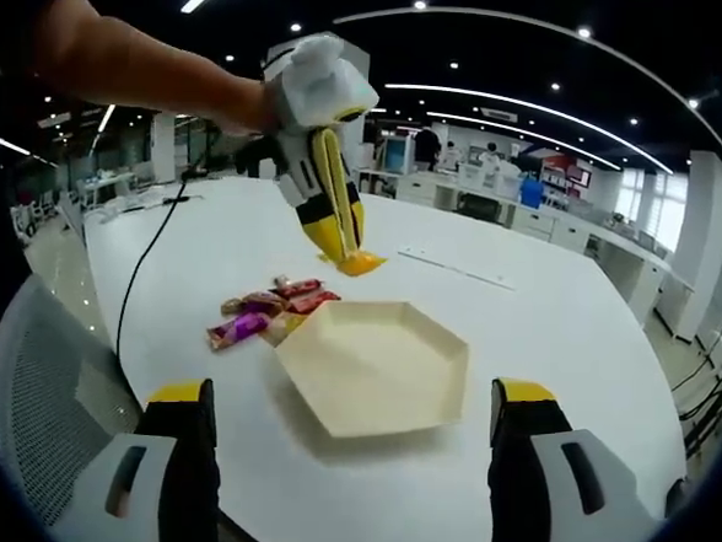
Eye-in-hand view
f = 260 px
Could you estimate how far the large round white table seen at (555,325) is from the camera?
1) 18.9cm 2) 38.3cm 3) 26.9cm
2)
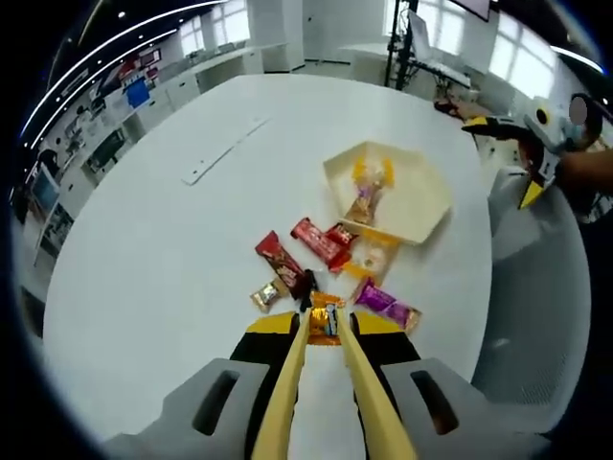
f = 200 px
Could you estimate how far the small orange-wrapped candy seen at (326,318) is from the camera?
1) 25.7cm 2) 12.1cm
2)
